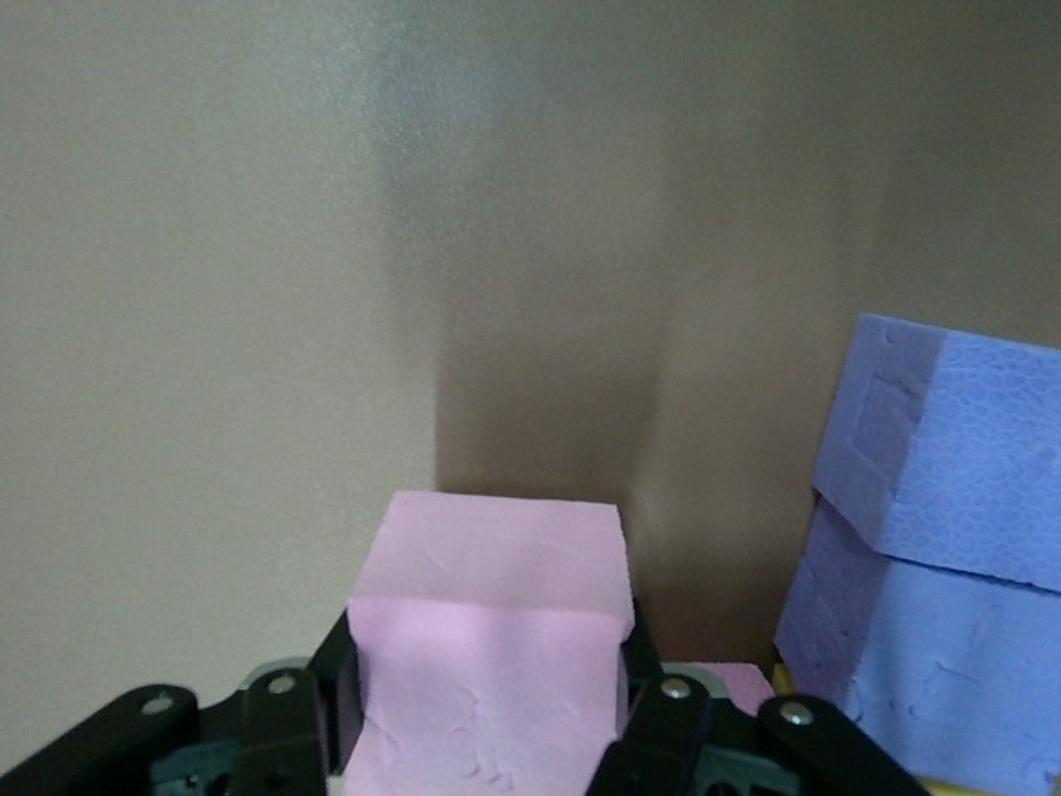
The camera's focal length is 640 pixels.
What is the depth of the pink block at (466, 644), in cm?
13.1
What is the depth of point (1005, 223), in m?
0.199
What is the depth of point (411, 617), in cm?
12.9
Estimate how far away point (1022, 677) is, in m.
0.168
